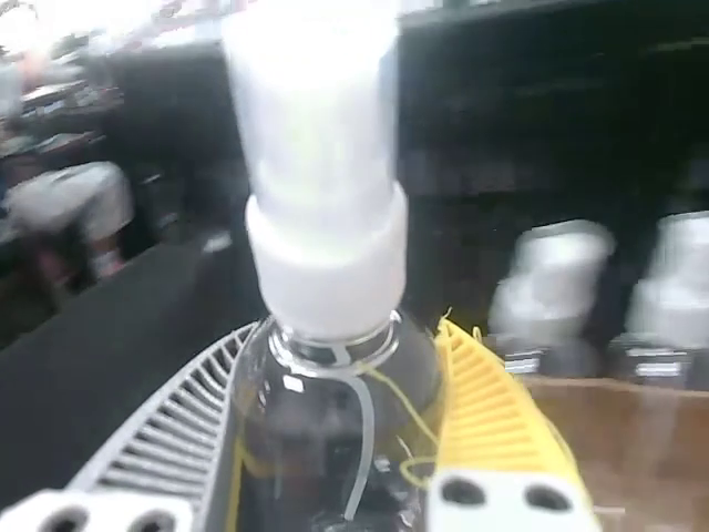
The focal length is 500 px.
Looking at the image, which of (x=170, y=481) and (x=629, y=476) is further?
(x=629, y=476)

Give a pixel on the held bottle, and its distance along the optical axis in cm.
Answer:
(320, 444), 9.4 cm

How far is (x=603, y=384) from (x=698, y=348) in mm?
76

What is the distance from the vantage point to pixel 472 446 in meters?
0.090

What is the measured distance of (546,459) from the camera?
0.278 ft

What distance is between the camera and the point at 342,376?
9.4 centimetres

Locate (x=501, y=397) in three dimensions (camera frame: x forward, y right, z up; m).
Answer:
(0.099, 0.031, -0.027)

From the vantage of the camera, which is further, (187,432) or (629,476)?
(629,476)

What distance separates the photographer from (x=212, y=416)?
96 mm

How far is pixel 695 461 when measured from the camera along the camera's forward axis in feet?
0.875

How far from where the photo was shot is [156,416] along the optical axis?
0.092 m

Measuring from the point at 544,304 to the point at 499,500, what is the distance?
0.345 meters

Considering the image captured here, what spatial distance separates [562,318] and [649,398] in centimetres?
8.5

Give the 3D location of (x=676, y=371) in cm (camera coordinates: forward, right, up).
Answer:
(32.8, 21.8, -7.3)

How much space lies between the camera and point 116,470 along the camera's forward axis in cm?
8.0

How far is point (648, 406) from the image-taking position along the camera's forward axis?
1.008 feet
